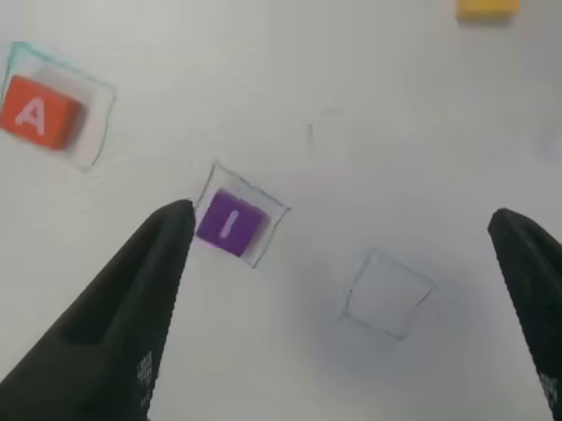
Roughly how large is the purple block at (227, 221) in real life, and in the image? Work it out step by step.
Real span ≈ 3.1 cm
Edges: (207, 211), (255, 235)
Span in pixels = √((255 - 207)² + (235 - 211)²) = 54 px
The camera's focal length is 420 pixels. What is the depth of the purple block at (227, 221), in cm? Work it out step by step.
Distance from the camera = focal length · real span / span in pixels = 420 · 3.1 / 54 = 24.1 cm
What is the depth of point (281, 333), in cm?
27.8
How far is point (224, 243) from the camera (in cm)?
24.9
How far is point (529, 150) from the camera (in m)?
0.263
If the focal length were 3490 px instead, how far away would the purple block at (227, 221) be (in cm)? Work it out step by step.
Distance from the camera = focal length · real span / span in pixels = 3490 · 3.1 / 54 = 200.4 cm
